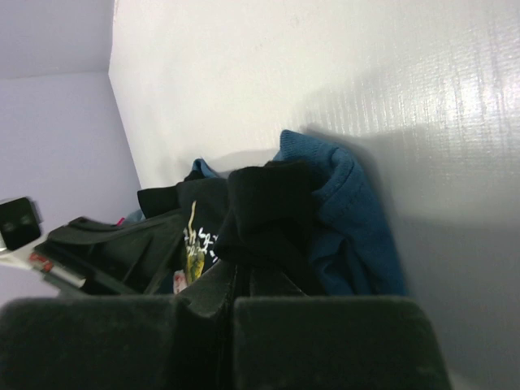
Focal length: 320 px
> Work out how far the black shirt at pixel [268, 195] is from the camera's viewpoint. Tell me briefly.
Estimated at 10.3 cm.
> What's the depth of the spot at pixel [310, 274] in this frame? Tell me briefly.
Maybe 10.2 cm.
> What's the range from the camera to the teal shirt at pixel [349, 220]? Tell me briefly.
About 10.6 cm.
> Which one is closer to the lens, the spot at pixel [115, 156] or the spot at pixel [139, 69], in this image? Tell me briefly.
The spot at pixel [139, 69], I think.
> The spot at pixel [167, 239] is how far from the camera? Answer in a sentence.
I'd estimate 27.5 cm.
> Which one is closer up, the spot at pixel [79, 255] or the spot at pixel [482, 323]? Answer in a sentence.
Pretty sure it's the spot at pixel [482, 323].
> The teal shirt at pixel [349, 220] to the black shirt at pixel [268, 195], how far? Tell me briefly.
Roughly 2.8 cm.
